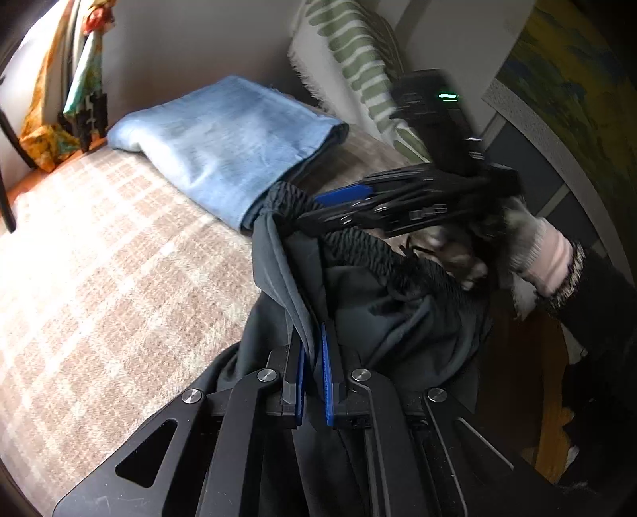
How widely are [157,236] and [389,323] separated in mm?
212

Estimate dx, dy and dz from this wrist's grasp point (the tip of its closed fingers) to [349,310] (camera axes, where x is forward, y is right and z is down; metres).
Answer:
(0.011, 0.021, -0.008)

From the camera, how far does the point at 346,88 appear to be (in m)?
0.469

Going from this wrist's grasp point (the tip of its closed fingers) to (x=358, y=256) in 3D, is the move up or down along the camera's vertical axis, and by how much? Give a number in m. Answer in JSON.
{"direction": "up", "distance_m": 0.040}

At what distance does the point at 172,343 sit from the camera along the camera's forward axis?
154 mm

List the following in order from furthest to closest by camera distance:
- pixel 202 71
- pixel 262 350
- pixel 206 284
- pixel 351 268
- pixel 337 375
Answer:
1. pixel 202 71
2. pixel 206 284
3. pixel 351 268
4. pixel 262 350
5. pixel 337 375

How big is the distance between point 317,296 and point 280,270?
0.084 ft

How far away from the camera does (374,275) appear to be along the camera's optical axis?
156 millimetres

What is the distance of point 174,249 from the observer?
0.647ft

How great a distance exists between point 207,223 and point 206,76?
1.422 feet

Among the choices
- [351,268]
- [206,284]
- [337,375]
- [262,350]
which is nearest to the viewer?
[337,375]

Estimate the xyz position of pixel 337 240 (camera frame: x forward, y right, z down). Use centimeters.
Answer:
(16.0, 1.5, -1.6)

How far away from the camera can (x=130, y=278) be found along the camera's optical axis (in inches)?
6.60

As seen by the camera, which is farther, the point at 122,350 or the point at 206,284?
the point at 206,284

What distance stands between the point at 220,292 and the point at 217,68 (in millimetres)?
528

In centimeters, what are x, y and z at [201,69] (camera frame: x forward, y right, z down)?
(36.3, -24.3, -41.7)

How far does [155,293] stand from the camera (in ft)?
0.557

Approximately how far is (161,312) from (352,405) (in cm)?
16.4

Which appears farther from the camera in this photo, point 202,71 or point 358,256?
point 202,71

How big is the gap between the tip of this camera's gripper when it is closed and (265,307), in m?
0.029

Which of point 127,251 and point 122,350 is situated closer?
point 122,350

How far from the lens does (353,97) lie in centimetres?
47.9

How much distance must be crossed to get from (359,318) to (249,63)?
650mm

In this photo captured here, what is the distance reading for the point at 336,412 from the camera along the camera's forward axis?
63 mm

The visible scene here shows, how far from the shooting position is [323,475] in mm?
84

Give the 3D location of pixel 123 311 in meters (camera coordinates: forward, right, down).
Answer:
(0.151, -0.153, 0.038)

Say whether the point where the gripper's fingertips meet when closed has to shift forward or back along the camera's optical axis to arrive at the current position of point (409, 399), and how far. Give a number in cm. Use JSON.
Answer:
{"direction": "back", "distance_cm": 6.4}
